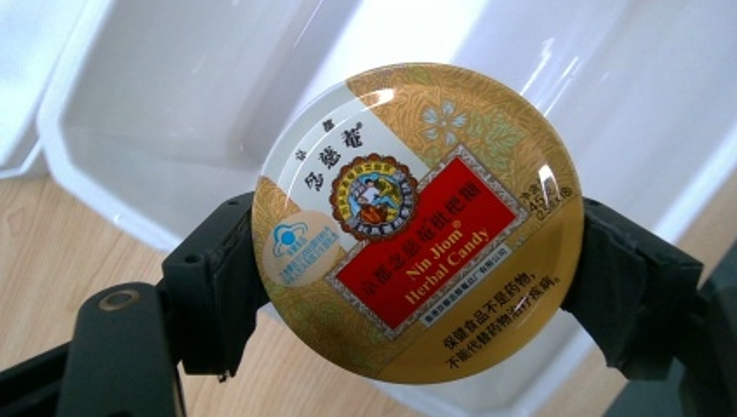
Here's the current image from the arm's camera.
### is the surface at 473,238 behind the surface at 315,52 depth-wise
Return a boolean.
false

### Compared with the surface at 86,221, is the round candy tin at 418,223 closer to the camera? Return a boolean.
true

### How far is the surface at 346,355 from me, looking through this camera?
8.0 cm

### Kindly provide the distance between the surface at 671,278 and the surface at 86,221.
30.6 cm

